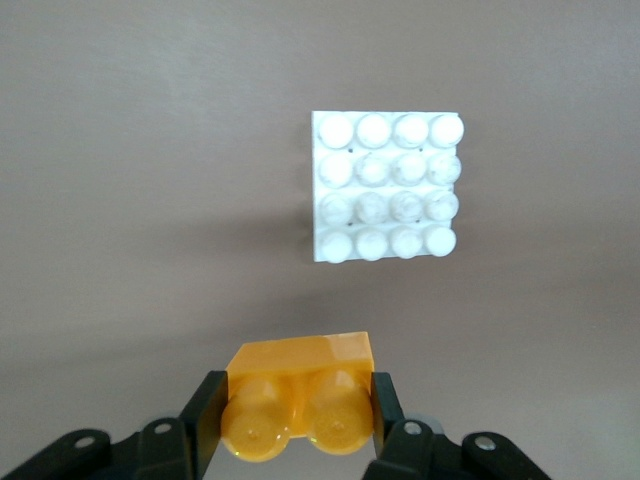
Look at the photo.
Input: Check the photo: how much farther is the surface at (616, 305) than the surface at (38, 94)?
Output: about 14.3cm
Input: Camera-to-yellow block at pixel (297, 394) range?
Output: about 14.9cm
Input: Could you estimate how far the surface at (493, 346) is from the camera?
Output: about 41.1cm
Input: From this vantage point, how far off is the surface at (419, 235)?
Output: about 34.4cm
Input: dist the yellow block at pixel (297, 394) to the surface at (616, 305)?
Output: about 43.6cm
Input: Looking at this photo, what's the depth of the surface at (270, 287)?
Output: about 35.2cm
